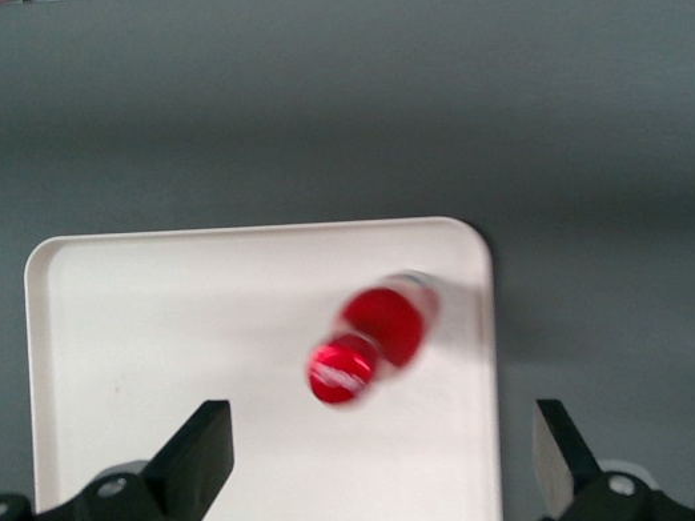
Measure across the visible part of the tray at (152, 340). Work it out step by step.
Physical size ~ 38.2 cm
Edges: (31, 403), (495, 383)
Apparent size = sqrt((495 - 31)**2 + (403 - 383)**2) = 464 px
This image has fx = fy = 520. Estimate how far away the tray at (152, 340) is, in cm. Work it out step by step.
Depth = focal length * physical size / apparent size = 520 * 38.2 / 464 = 42.8 cm
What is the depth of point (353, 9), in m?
0.393
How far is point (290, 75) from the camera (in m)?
0.398
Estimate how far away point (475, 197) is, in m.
0.382
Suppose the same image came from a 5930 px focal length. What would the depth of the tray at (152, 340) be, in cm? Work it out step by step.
Depth = focal length * physical size / apparent size = 5930 * 38.2 / 464 = 488.2 cm
